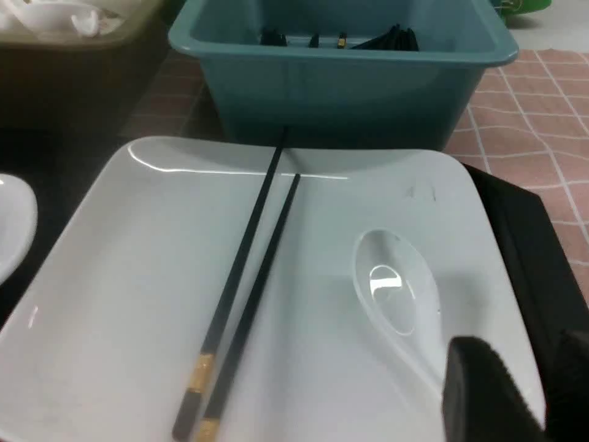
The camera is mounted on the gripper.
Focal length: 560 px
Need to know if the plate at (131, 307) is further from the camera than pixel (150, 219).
nope
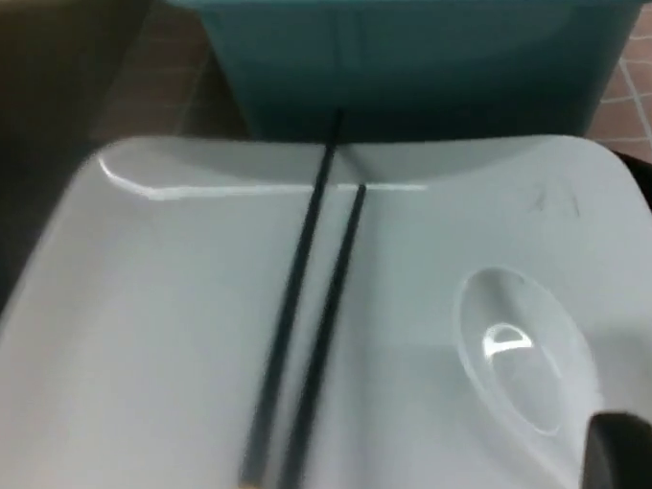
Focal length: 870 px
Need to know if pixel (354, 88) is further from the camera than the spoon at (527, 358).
yep
